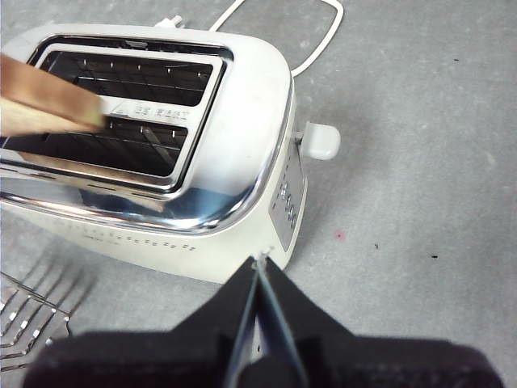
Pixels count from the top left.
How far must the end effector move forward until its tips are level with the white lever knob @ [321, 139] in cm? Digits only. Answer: 15.1
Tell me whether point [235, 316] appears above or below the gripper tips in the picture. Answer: below
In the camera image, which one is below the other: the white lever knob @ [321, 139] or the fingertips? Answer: the fingertips
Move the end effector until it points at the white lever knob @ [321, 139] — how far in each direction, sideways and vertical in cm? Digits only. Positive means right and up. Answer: [4.3, 1.2]
